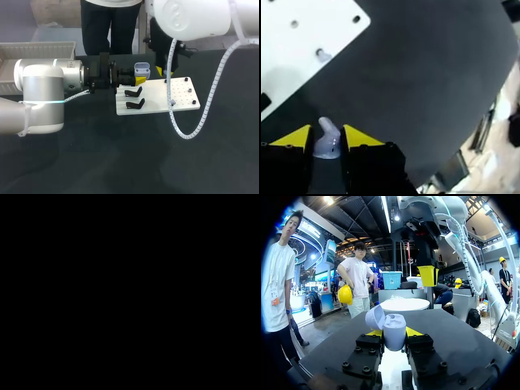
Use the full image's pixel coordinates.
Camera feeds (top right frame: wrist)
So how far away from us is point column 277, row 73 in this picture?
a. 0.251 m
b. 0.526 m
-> a
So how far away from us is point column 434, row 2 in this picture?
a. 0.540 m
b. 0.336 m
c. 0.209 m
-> b
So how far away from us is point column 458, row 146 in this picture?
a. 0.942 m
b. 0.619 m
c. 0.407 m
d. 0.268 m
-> c
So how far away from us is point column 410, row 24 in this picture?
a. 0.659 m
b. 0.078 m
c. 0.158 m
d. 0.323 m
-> d
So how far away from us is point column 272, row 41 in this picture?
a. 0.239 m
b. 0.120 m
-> a
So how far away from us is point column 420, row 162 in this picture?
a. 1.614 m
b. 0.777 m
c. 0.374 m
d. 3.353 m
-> c
